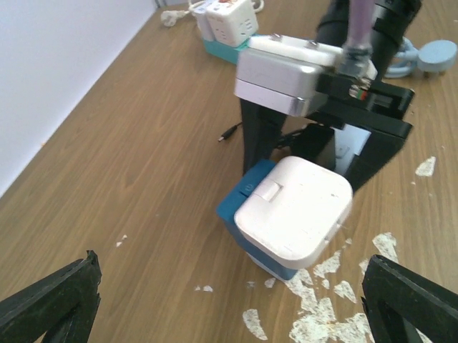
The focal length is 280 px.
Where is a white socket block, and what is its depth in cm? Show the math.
Pixel: (232, 21)
Endpoints: (212, 28), (254, 14)
Size in pixels = sqrt((254 - 212)^2 + (28 - 14)^2) = 44 px
Physical size ≈ 7.0 cm
Depth = focal length * physical size / size in pixels = 280 * 7.0 / 44 = 44.5 cm
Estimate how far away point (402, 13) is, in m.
0.181
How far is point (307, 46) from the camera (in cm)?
12.6
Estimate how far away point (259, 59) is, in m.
0.133
